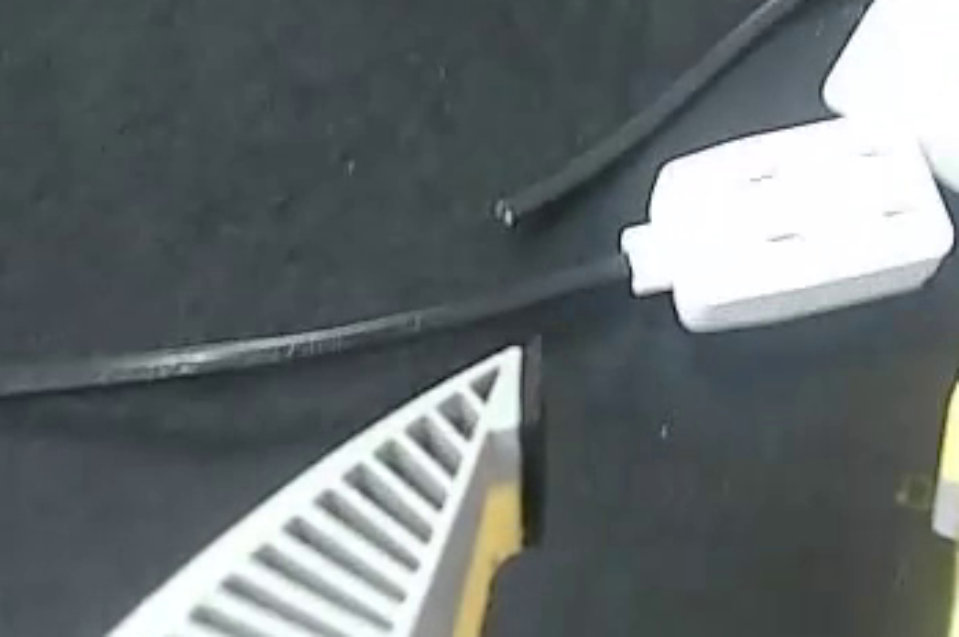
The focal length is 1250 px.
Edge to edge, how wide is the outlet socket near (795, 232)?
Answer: About 34 mm.
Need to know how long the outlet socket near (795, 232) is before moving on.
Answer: 56 mm.
